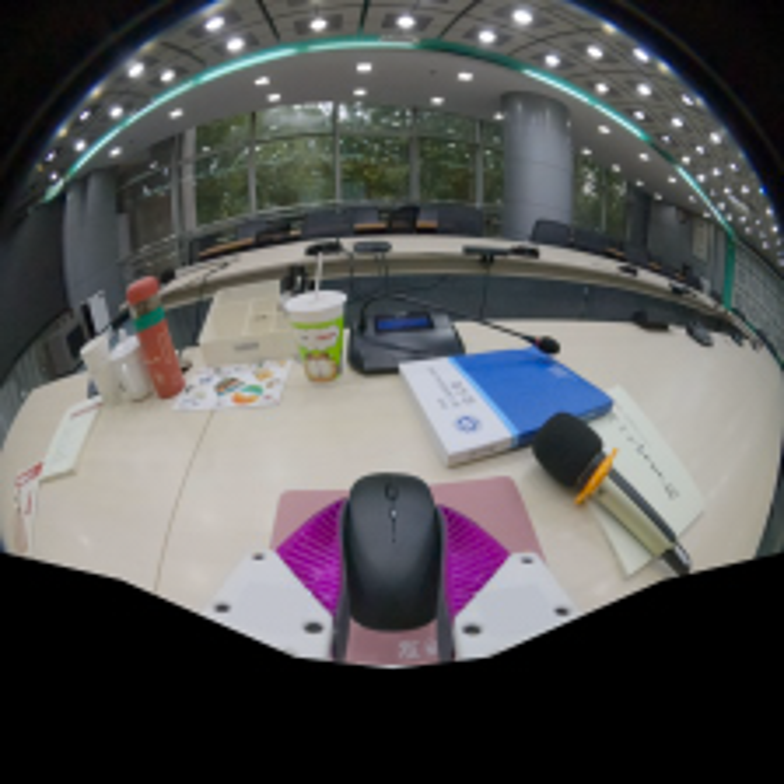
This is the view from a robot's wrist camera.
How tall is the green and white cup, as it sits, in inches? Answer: 5.3 in.
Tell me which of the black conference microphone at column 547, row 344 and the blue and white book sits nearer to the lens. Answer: The blue and white book.
